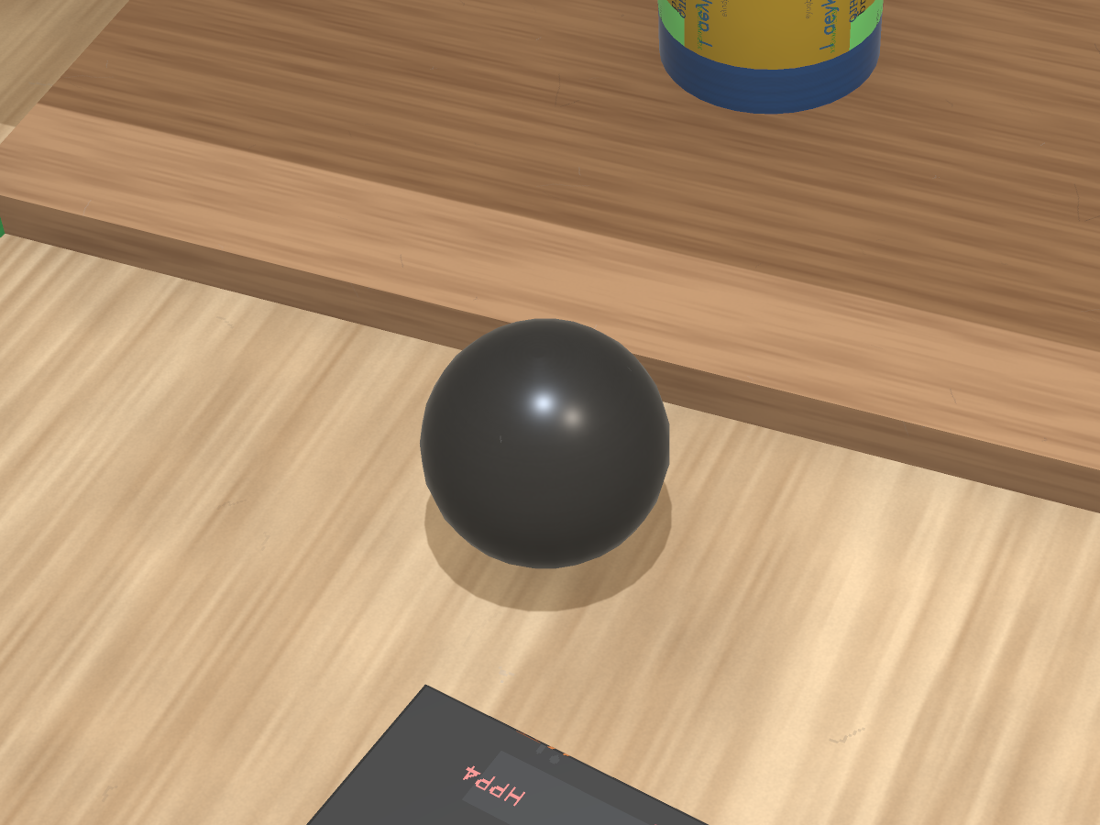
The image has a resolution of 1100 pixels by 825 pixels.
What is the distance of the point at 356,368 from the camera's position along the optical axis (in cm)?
59.8

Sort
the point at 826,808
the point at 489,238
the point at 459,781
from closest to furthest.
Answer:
the point at 459,781 → the point at 826,808 → the point at 489,238

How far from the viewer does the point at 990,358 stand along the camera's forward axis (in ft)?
1.866

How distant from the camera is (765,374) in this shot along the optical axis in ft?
1.866

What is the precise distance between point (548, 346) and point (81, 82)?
213mm

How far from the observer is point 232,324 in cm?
61.1

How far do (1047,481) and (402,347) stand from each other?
16.5 cm

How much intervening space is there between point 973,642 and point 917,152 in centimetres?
15.6

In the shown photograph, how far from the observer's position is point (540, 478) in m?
0.509

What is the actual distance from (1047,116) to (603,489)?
19.6cm

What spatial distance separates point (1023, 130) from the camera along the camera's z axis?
62.9 cm

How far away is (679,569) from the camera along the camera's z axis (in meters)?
0.545

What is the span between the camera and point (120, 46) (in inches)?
26.63

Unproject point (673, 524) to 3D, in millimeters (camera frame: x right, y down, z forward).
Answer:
(29, 26, 555)

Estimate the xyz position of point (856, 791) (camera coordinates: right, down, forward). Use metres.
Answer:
(0.065, 0.080, 0.499)

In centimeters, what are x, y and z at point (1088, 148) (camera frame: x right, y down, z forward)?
(14.2, -7.0, 62.3)

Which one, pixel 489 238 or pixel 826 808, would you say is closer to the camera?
pixel 826 808

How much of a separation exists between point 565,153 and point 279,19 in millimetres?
106

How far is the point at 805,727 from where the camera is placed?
0.511m

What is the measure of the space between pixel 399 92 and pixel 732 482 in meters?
0.164

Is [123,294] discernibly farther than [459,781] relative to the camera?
Yes

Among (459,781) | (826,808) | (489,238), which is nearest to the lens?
(459,781)

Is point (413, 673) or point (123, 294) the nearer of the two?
point (413, 673)
